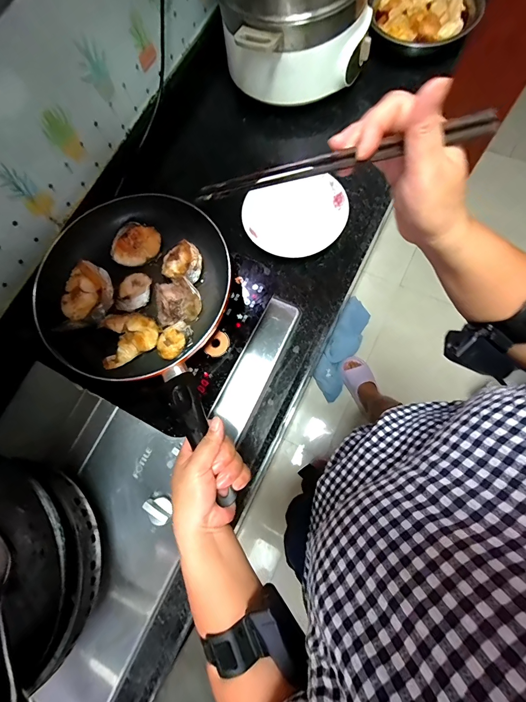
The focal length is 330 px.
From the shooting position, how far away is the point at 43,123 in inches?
21.55

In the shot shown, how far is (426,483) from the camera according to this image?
0.793 feet

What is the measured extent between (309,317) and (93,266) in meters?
0.362

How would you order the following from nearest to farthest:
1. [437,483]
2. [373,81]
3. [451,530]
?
[451,530]
[437,483]
[373,81]

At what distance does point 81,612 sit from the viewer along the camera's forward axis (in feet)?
1.375

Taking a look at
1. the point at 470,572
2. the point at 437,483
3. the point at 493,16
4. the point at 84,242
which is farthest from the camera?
the point at 493,16

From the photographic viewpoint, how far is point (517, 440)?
0.219m

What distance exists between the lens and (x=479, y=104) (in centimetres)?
123.7

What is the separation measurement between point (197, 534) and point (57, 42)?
0.728 metres

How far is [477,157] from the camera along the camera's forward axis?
4.685 feet

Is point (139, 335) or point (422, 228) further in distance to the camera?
point (139, 335)

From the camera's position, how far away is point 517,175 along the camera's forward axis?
139.6 cm

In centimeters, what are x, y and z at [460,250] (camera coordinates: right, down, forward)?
(16.2, -8.2, 27.4)

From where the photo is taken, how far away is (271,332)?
1.952ft

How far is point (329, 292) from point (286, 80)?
41.8 centimetres

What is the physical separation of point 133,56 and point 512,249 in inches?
29.75

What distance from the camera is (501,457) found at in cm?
21.9

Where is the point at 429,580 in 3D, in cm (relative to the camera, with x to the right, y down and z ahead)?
(9.5, 13.1, 19.0)

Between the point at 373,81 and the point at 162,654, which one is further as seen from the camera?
the point at 373,81

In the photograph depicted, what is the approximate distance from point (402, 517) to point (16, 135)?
28.55 inches

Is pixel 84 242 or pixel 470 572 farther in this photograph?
pixel 84 242

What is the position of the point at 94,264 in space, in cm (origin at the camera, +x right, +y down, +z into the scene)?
(-26.1, -13.4, 51.7)

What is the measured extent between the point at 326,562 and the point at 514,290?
0.906ft
